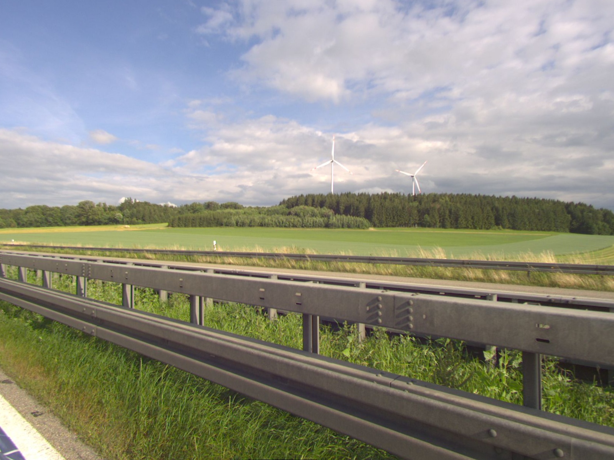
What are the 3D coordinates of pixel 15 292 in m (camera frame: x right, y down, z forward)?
(-4.34, 0.90, 5.45)

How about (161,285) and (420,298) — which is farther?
(161,285)

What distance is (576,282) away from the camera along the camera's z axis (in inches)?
504

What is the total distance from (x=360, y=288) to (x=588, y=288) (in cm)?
701

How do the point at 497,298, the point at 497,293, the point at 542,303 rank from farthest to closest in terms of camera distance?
the point at 497,293
the point at 497,298
the point at 542,303

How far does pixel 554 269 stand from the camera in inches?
523

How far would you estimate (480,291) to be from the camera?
38.2 feet

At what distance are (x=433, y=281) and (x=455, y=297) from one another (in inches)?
152

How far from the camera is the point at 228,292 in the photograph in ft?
38.3

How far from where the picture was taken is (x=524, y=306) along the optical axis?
9156 mm

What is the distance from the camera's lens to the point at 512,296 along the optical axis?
10.7 meters

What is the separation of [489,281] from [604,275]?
3.21 m

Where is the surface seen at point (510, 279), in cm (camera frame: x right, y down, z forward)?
(708, 169, 1385)

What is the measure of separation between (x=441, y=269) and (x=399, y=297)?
223 inches

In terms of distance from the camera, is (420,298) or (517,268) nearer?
(420,298)

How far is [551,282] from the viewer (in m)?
13.3

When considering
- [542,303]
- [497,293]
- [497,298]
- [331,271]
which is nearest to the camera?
[542,303]

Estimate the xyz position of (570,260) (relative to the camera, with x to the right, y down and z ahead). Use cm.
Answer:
(964, 109, 1469)

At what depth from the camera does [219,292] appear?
38.4 feet

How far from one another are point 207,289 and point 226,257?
11.4 m

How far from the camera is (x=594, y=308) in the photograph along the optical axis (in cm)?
908

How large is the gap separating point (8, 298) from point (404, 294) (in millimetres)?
9187

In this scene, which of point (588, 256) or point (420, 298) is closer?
point (420, 298)
